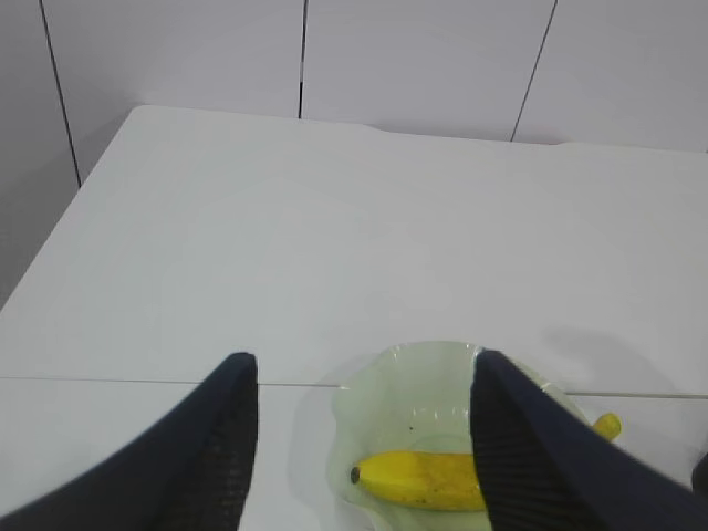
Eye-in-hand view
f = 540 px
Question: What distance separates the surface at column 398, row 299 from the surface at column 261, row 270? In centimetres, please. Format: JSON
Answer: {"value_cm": 15.9}

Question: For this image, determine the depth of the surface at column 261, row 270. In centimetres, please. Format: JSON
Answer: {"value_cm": 61.9}

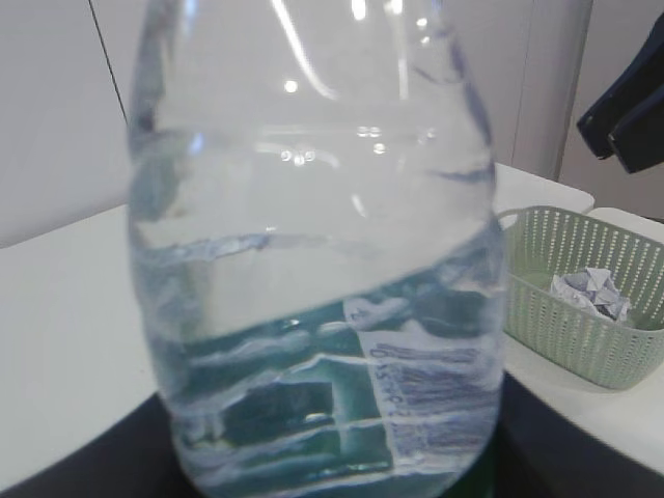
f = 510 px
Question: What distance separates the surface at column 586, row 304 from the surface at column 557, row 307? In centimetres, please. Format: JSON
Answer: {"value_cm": 8.1}

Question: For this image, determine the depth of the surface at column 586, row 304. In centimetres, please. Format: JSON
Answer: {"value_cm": 55.1}

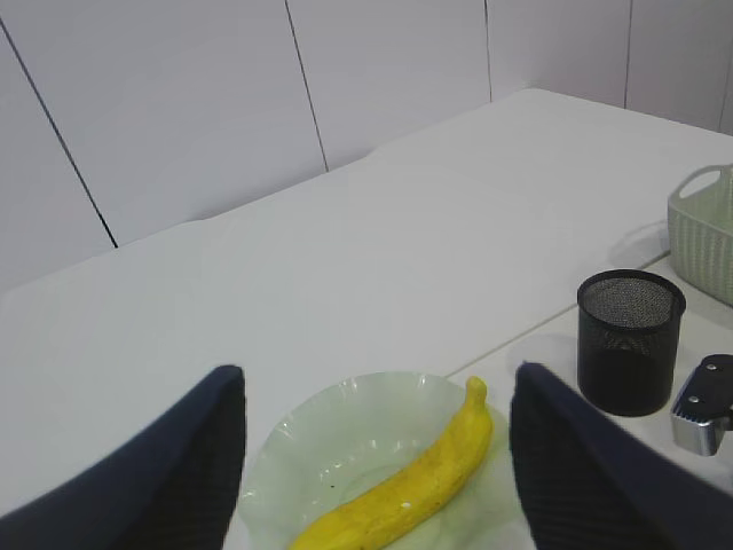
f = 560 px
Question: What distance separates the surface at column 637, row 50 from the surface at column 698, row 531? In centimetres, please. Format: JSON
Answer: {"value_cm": 150.8}

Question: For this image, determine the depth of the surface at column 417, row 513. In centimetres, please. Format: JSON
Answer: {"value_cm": 44.0}

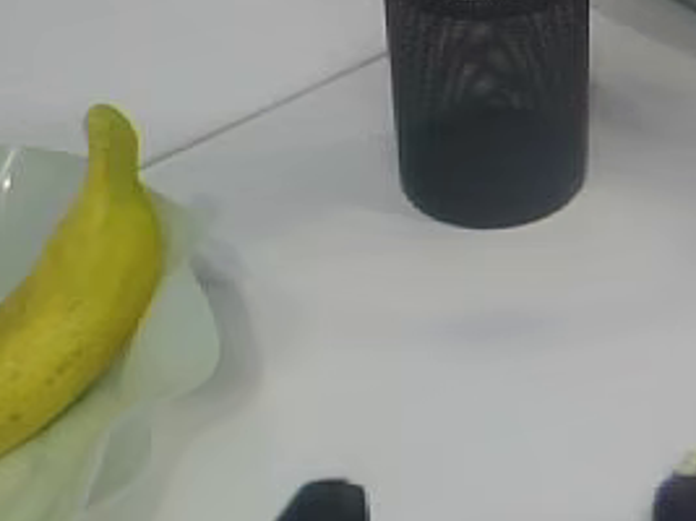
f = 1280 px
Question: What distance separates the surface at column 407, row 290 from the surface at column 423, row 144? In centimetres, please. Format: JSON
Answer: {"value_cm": 5.8}

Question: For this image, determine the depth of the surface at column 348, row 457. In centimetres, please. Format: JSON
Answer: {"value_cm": 42.5}

